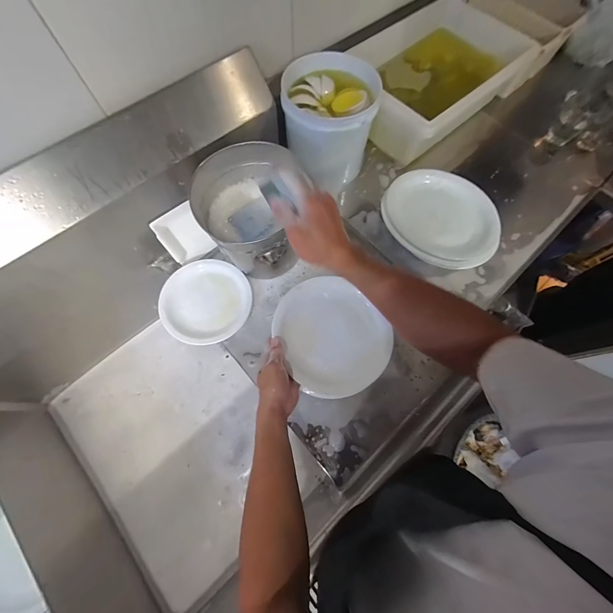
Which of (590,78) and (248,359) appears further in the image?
(590,78)

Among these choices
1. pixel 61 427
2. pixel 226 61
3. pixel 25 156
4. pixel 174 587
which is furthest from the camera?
pixel 61 427

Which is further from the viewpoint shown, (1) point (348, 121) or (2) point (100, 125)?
(1) point (348, 121)

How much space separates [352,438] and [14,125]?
0.724 meters

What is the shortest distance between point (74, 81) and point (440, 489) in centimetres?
86.6

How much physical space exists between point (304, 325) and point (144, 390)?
50.7 cm

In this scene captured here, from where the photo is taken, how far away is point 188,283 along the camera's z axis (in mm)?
605

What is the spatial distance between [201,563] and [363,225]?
0.822m

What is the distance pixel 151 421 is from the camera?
0.732 meters

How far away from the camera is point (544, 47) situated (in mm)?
723

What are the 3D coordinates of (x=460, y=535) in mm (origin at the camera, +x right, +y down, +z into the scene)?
(121, 180, 227)

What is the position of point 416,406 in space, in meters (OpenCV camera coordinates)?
(0.213, 0.192, 0.559)

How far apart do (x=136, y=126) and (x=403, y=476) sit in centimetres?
77.4

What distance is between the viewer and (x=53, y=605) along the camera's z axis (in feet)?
1.493

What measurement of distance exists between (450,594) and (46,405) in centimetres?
93.8

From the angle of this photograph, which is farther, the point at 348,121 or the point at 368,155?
the point at 368,155

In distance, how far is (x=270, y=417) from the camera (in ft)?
1.436

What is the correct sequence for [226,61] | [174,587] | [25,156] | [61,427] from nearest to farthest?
[25,156], [226,61], [174,587], [61,427]

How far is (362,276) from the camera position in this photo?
38.7 cm

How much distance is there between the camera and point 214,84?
0.521 m

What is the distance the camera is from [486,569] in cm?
19.2

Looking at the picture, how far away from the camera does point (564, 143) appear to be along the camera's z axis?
0.750 meters

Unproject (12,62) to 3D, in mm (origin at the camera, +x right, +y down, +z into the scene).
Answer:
(-382, -317, 376)
